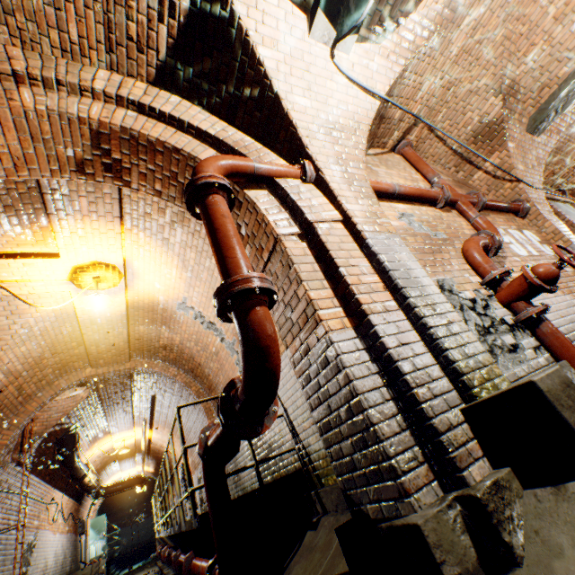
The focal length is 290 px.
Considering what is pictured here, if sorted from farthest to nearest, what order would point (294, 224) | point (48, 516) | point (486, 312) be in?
point (48, 516) → point (486, 312) → point (294, 224)

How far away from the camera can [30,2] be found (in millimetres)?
2482

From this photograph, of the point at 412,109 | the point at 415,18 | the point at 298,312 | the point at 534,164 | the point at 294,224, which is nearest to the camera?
the point at 298,312

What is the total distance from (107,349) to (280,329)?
5.82 m

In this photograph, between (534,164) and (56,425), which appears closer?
(534,164)

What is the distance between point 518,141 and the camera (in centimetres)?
547

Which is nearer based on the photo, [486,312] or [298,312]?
[298,312]

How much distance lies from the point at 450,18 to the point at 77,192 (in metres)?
5.32

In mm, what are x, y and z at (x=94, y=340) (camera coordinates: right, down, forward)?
(-4150, 1132, 6191)

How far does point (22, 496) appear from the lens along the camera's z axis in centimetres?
618

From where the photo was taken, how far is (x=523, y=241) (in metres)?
4.80

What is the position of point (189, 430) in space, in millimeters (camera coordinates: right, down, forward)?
(-3507, 5109, 10250)

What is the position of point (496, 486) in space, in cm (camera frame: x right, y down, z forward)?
(107, 102, 147)

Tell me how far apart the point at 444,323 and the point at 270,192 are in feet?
6.46

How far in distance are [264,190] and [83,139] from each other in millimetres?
1791

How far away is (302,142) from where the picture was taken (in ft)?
9.78

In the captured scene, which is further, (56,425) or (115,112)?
(56,425)

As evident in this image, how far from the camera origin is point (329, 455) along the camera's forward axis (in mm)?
2150

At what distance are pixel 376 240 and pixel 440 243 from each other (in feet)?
4.78

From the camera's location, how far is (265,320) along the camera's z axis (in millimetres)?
1621

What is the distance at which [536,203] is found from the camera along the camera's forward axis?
18.0 ft

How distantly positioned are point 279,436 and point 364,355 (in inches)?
120

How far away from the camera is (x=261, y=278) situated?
1.71 meters
